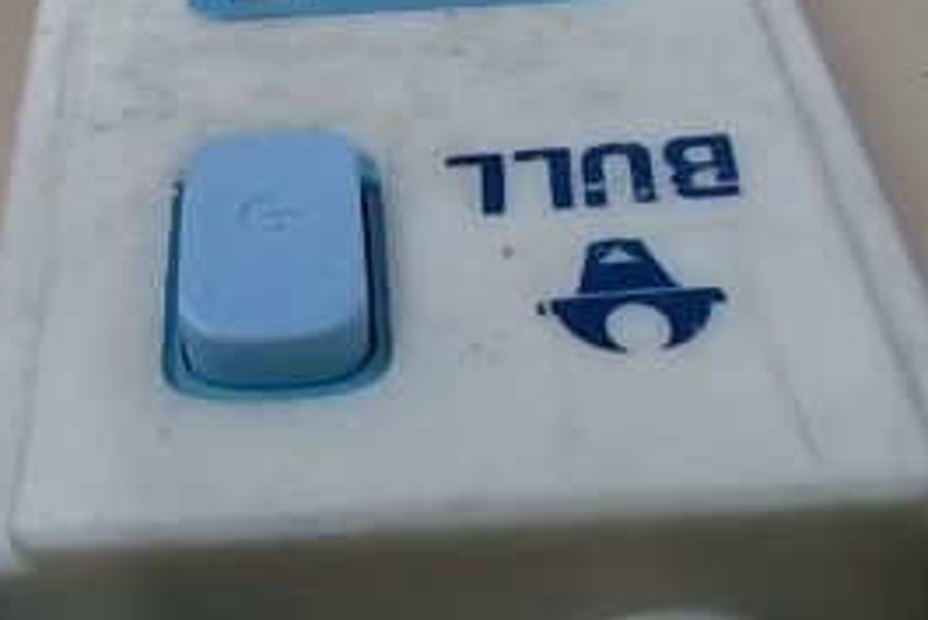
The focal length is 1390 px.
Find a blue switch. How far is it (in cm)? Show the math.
Position in the image: (271, 243)
Edge pixels: (175, 262), (368, 257)
Size in pixels = sqrt((368 - 175)**2 + (262 - 257)**2) = 193 px
Actual size ~ 1.0 cm
Distance from the camera = focal length * actual size / size in pixels = 1390 * 1.0 / 193 = 7.2 cm
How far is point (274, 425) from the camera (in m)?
0.072
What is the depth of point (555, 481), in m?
0.069
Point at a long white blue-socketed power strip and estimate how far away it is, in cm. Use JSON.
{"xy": [474, 408], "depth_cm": 7.2}
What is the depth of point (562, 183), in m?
0.084
